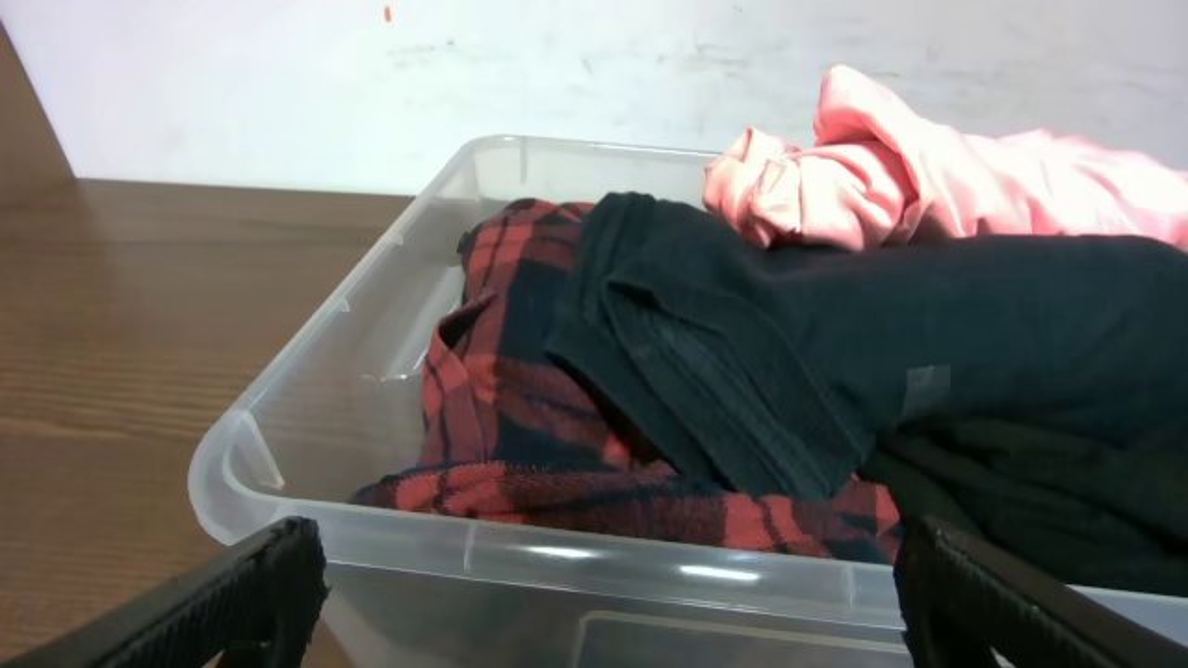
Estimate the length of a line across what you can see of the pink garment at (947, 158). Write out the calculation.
Physical size ~ 17.5 cm
Edges: (717, 158), (1149, 158)
Size in the image = 1149 - 717 = 432 px
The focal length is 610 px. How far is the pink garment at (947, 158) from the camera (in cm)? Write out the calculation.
Distance from the camera = focal length * physical size / size in the image = 610 * 17.5 / 432 = 24.7 cm
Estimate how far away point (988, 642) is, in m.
0.068
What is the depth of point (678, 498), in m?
0.132
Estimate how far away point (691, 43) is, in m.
0.534
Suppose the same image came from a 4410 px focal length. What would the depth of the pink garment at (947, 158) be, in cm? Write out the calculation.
Distance from the camera = focal length * physical size / size in the image = 4410 * 17.5 / 432 = 178.6 cm
